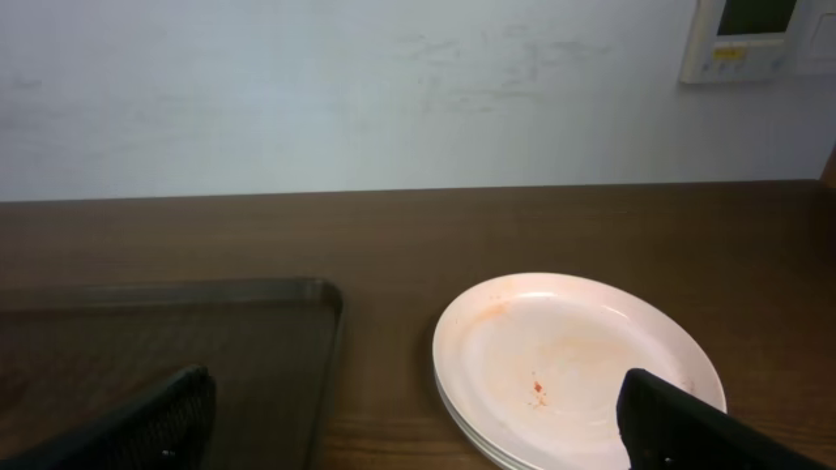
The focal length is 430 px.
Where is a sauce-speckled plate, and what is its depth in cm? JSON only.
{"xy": [544, 334], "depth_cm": 33.6}
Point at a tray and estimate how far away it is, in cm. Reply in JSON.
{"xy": [94, 340], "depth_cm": 36.9}
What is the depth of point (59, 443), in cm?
6.1
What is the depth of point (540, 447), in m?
0.26
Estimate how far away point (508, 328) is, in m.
0.34
